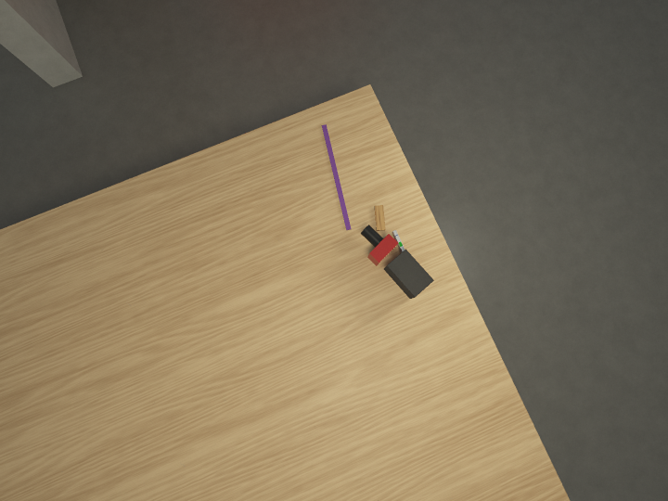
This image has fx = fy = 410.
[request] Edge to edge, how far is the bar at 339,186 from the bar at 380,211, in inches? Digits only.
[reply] 2.3
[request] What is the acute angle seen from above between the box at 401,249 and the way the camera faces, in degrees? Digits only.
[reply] 22
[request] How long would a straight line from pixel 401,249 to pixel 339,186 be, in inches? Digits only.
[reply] 8.3
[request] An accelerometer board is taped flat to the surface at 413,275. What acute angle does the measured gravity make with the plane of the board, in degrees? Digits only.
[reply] 90
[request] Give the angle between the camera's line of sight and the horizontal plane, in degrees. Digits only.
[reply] 80
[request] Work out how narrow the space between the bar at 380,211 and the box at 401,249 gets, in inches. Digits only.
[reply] 0.7
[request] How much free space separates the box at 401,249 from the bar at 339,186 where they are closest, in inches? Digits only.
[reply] 3.8
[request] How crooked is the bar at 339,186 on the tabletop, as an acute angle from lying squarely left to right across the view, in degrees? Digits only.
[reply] 77
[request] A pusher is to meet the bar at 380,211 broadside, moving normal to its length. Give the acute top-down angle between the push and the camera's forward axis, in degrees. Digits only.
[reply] 86
